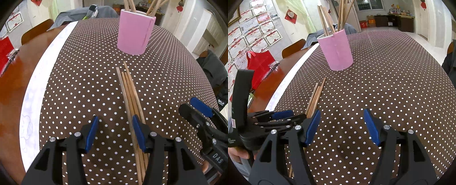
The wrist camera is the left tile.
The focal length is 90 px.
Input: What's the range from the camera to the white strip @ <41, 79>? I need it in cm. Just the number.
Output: 15.1
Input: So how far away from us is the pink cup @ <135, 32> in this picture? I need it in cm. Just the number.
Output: 14.6
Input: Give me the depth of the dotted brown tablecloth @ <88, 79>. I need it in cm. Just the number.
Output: 15.8
